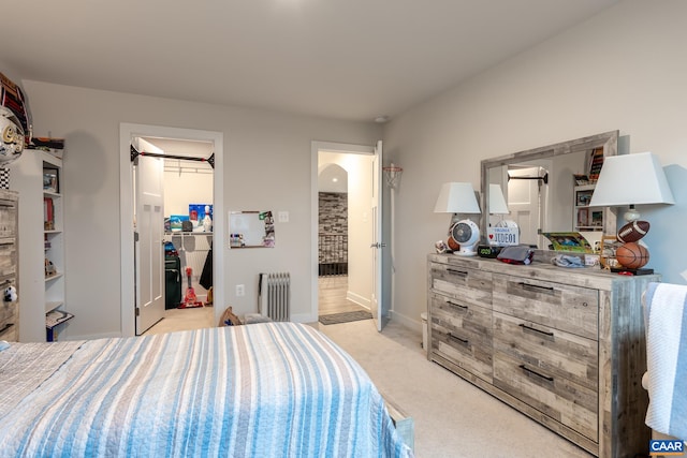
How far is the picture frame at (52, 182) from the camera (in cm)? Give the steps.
Endpoints: (51, 168), (51, 192)
Real size ≈ 21.5 cm
Size in pixels = 192 - 168 = 24 px
Focal length ≈ 340 px
Depth = focal length * real size / size in pixels = 340 * 21.5 / 24 = 304.6 cm
